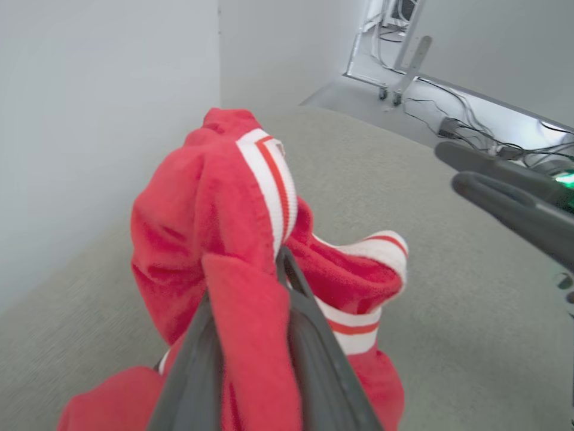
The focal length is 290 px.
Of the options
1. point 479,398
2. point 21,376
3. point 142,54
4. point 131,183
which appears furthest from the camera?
point 131,183

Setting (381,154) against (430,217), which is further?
(381,154)

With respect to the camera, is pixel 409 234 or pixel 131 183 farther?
pixel 131 183

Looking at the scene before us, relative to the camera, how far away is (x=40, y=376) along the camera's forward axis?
0.219 m

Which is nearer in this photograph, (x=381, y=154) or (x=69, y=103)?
(x=69, y=103)

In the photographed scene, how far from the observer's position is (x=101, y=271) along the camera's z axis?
29.4 centimetres

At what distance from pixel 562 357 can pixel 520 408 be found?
10.0 cm

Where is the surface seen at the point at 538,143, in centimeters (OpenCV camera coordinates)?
(104.1, -30.0, 129.0)

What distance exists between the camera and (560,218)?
0.140 metres

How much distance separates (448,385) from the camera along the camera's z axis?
11.07 inches

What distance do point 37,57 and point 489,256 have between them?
0.583 meters

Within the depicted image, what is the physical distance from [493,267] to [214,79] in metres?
0.513

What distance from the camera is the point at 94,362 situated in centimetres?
23.2

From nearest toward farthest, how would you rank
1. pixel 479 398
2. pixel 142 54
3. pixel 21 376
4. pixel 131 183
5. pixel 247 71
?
pixel 21 376
pixel 479 398
pixel 142 54
pixel 131 183
pixel 247 71

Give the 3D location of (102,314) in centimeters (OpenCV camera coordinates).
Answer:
(-17.3, 9.4, 26.2)

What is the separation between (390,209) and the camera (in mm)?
422

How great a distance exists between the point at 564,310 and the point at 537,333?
71mm

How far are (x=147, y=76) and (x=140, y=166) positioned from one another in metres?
0.143

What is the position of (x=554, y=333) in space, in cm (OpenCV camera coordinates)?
(30.2, 13.4, 35.4)

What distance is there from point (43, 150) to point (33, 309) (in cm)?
19.6

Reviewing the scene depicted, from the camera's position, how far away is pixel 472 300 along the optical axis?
35.1 centimetres

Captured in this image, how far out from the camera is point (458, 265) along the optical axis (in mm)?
380

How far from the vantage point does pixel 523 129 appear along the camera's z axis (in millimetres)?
1356
